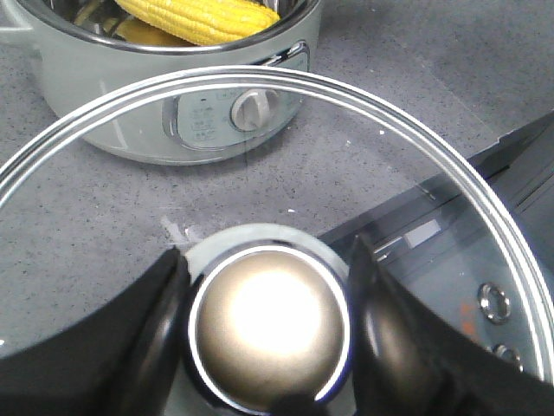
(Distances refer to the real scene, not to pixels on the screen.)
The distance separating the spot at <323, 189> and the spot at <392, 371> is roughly 30.1 cm.
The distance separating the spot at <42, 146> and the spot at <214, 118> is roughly 14.9 cm.
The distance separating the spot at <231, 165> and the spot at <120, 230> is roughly 10.9 cm.
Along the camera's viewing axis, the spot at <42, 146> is 16.8 cm out.
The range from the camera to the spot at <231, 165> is 38.7 cm.
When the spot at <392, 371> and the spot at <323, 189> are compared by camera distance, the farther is the spot at <323, 189>.
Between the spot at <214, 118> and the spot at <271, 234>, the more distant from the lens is the spot at <214, 118>.
